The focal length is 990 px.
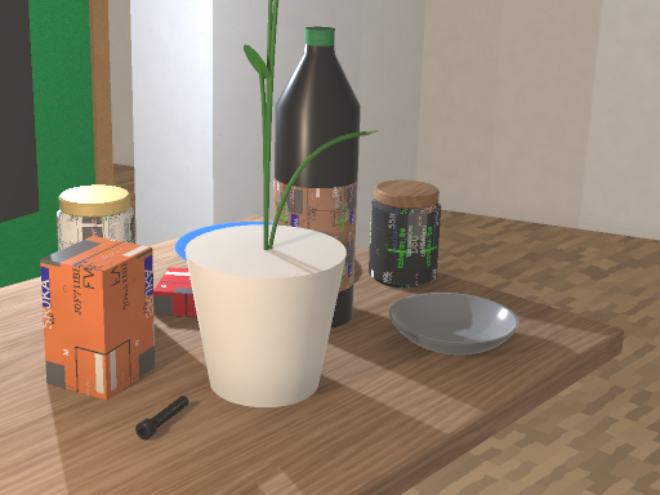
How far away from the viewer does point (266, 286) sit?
832mm

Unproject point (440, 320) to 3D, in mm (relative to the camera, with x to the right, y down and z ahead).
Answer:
(117, 77, 1076)

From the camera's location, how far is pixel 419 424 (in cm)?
87.4

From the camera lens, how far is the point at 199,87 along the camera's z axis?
2038mm

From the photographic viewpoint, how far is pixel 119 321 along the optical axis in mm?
886

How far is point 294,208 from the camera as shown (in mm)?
1018

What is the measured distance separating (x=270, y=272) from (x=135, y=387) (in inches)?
7.26

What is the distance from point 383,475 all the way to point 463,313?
319 mm

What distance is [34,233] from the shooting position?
7.330 ft

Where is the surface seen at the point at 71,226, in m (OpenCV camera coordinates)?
(-0.265, -0.021, 1.005)

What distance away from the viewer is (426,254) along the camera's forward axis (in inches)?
45.98

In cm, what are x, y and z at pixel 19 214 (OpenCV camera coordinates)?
(-30.1, -3.1, 94.8)

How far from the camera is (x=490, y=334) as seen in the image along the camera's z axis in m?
1.045

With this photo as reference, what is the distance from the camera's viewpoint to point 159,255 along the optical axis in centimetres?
125.6
